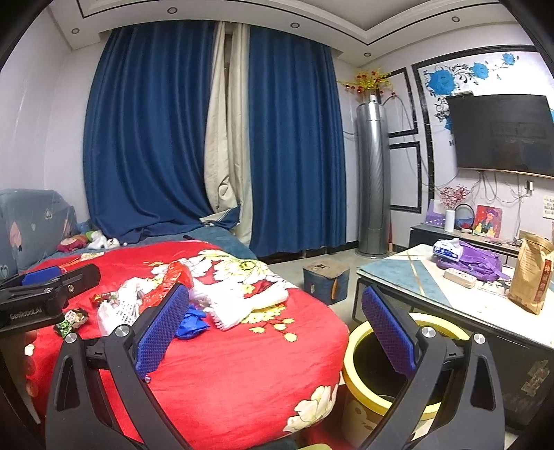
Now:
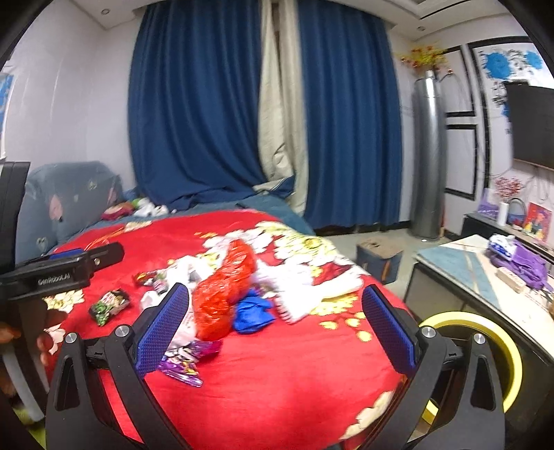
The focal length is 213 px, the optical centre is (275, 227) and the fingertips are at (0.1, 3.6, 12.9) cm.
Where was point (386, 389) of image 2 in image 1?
[322, 384]
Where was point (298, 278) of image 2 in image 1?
[230, 293]
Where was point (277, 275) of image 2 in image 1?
[210, 290]
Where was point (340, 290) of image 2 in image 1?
[269, 301]
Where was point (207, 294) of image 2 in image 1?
[149, 302]
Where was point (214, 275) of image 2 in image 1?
[155, 289]
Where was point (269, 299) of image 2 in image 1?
[206, 312]
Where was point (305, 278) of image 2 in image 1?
[237, 292]
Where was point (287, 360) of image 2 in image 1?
[221, 359]
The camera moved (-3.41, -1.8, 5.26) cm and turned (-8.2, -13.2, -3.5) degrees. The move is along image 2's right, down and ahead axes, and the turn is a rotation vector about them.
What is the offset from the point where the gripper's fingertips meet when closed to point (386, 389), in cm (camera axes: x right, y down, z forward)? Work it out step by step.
In image 1: (322, 384)
Lens distortion: too large to triangulate
Depth by eye ≈ 17.5 cm
Right of the camera ≈ 13.6 cm
Down from the camera ≈ 19.9 cm
From the fingertips = (right, down, depth) − fingertips = (13.6, 19.9, 17.5) − (0.1, 3.6, 12.9) = (13.5, 16.3, 4.6) cm
Is that point where the fingertips would close? no
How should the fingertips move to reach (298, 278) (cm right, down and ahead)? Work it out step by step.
In image 1: (230, 293)
Lens distortion: too large to triangulate
Depth by eye ≈ 32.2 cm
Right of the camera ≈ 3.6 cm
Down from the camera ≈ 7.9 cm
From the fingertips = (right, down, depth) − fingertips = (3.6, 7.9, 32.2) − (0.1, 3.6, 12.9) = (3.5, 4.3, 19.3) cm
Is that point where the fingertips would close? no
